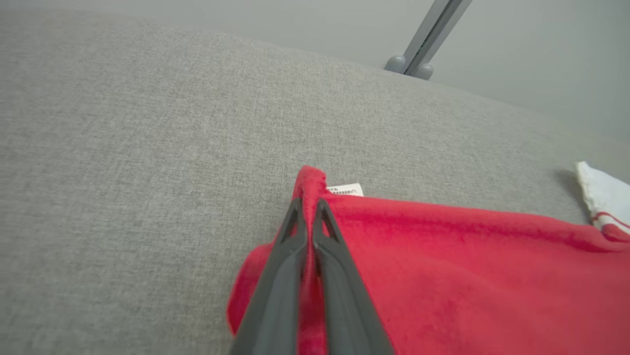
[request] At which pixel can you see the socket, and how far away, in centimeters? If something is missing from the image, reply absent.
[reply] absent
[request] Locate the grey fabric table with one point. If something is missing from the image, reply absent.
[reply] (123, 148)
